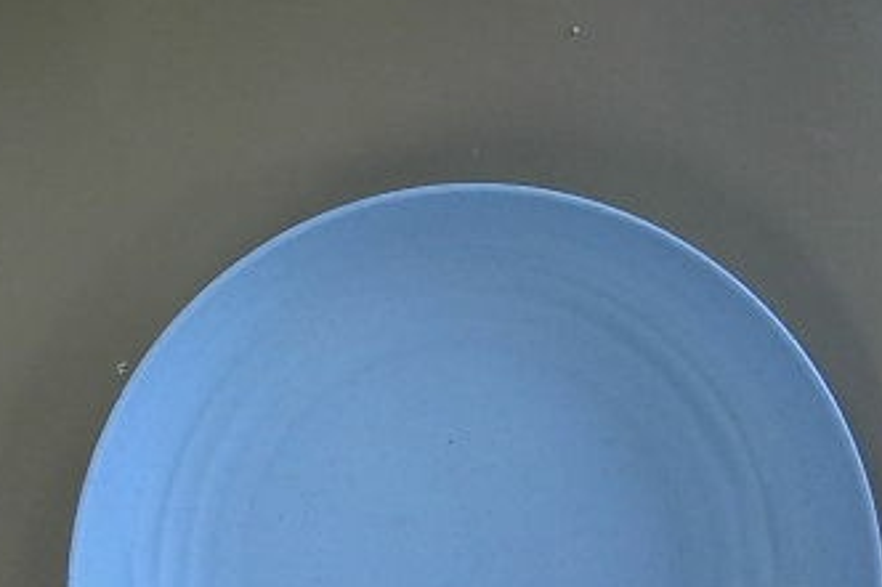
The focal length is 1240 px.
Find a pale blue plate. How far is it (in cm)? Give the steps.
Location: (476, 521)
Opposite edges: (75, 516), (880, 516)
Apparent span = 880 - 75 = 805 px
Real span ≈ 22.5 cm
Distance from the camera = focal length * real span / apparent span = 1240 * 22.5 / 805 = 34.7 cm
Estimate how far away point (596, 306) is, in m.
0.364
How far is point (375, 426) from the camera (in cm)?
36.6
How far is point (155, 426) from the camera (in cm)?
35.0
